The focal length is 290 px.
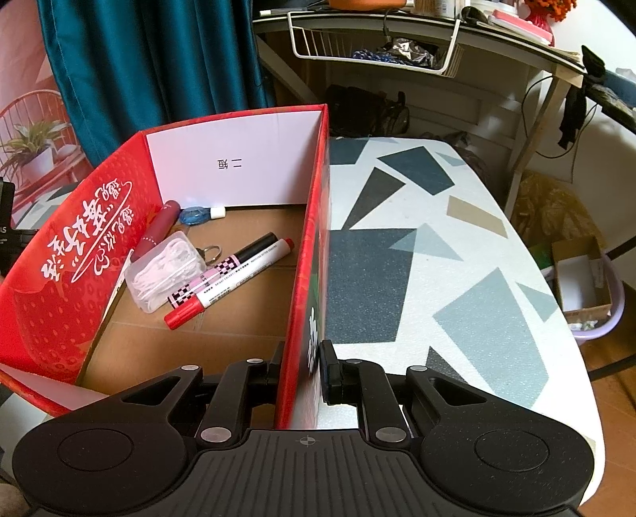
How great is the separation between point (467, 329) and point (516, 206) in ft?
2.423

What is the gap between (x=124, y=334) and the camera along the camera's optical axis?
9.57 inches

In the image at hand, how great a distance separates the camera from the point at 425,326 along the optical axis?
23.7 centimetres

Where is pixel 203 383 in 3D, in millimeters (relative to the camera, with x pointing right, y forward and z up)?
(-31, 82, -33)

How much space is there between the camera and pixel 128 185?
27.7 centimetres

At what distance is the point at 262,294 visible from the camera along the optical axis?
0.874ft

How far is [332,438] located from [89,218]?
28.1 cm

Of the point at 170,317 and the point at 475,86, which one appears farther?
the point at 475,86

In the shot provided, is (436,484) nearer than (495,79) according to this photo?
Yes

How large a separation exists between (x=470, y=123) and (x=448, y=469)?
1.164 metres

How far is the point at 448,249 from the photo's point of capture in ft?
0.966

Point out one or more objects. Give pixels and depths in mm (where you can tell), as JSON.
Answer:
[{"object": "red box", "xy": [79, 258], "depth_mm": 212}, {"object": "lilac basin", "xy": [596, 318]}, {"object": "dark red pen", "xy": [155, 230], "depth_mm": 303}, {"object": "checkered black marker", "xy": [226, 266], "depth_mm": 272}, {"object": "white wire basket", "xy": [377, 43]}]

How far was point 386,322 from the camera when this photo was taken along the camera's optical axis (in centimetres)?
24.4

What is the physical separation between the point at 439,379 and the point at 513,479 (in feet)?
0.144

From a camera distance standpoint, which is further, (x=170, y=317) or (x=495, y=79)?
(x=495, y=79)

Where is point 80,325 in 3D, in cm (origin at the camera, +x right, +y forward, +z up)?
(-20.4, 21.1, -4.5)

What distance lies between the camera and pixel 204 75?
1.492 ft

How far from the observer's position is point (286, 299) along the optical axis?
0.259 meters
